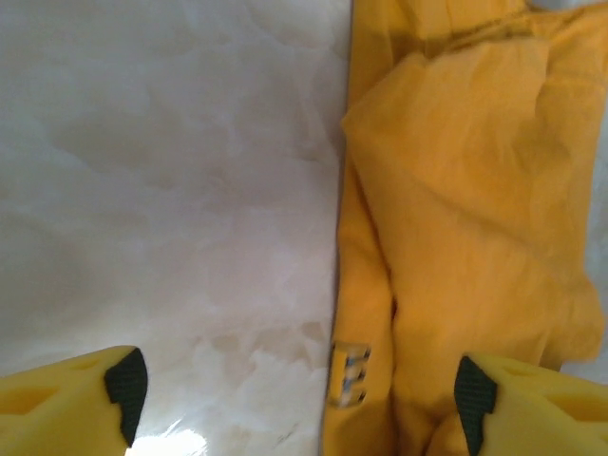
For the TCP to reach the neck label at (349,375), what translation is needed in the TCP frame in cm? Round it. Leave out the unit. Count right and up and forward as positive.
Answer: 2, -4, 4
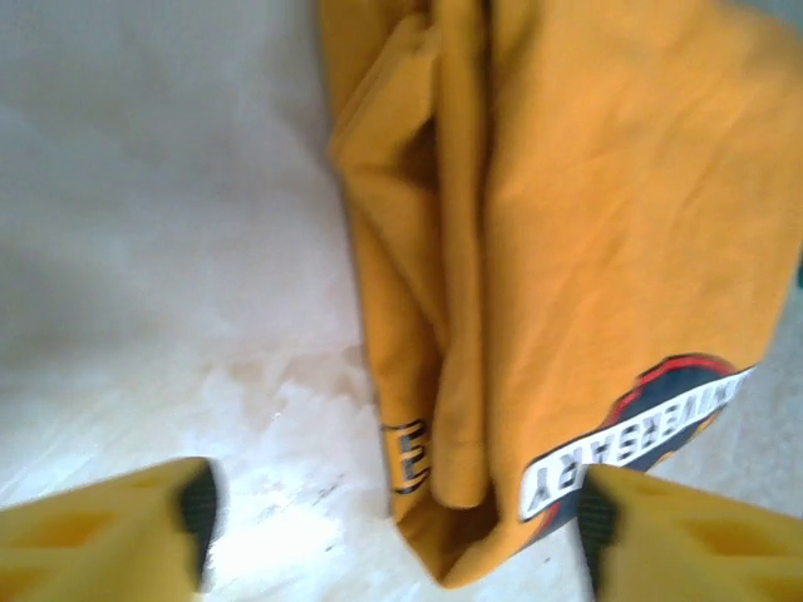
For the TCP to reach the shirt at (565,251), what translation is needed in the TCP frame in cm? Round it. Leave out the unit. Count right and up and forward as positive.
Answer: 5, 3, 6
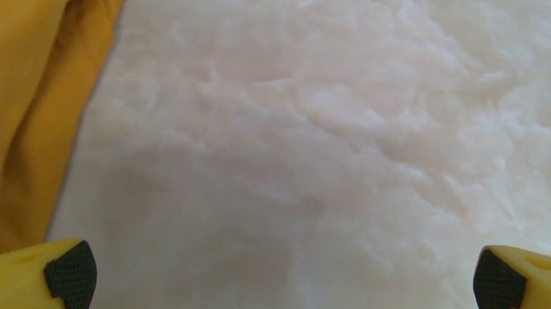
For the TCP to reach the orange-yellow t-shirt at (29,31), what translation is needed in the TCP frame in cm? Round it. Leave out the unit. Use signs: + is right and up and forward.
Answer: -10, 4, 7
